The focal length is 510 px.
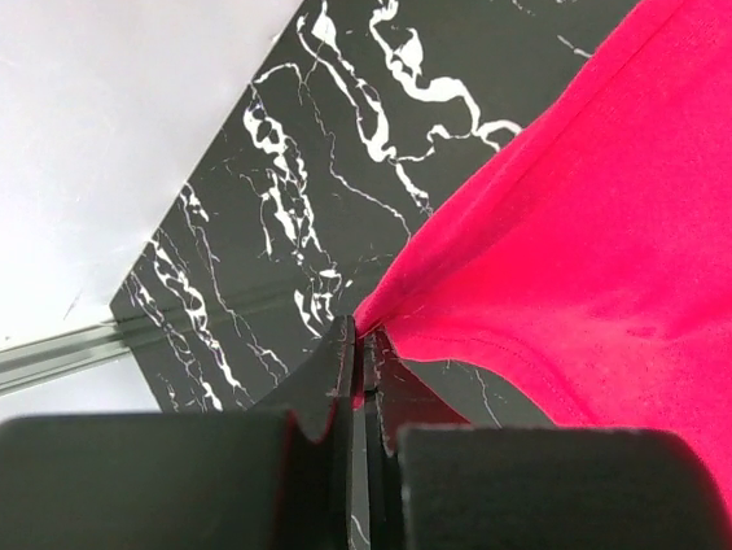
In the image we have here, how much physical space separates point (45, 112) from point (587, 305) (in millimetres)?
284

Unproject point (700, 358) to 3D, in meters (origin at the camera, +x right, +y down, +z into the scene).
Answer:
(0.133, 0.033, 0.198)

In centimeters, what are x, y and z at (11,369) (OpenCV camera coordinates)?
(-31.3, 8.3, 44.3)

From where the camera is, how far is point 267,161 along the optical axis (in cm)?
33.4

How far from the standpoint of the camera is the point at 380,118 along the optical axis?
27.8 cm

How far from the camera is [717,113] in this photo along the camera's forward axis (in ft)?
0.566

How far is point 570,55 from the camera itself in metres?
0.217

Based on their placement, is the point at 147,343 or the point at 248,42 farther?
the point at 147,343

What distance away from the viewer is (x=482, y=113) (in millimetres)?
244

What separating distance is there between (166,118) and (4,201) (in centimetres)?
10.7

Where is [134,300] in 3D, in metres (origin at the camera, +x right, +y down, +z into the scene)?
(-0.212, 0.023, 0.461)

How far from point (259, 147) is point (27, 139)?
0.130 m

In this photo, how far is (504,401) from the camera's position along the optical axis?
0.262 meters

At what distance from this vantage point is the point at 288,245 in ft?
1.101

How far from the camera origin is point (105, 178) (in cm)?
33.4

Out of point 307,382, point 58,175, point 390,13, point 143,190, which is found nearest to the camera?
point 307,382

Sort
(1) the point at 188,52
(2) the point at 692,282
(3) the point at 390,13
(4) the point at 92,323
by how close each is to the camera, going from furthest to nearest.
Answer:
(4) the point at 92,323, (1) the point at 188,52, (3) the point at 390,13, (2) the point at 692,282

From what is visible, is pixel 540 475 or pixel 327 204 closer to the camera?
pixel 540 475

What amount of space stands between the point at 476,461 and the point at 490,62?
0.235m

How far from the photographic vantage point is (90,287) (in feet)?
1.456

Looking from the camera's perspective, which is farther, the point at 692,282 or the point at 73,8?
the point at 73,8

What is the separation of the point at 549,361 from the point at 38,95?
28.0 cm

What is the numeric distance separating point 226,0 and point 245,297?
19.3 centimetres
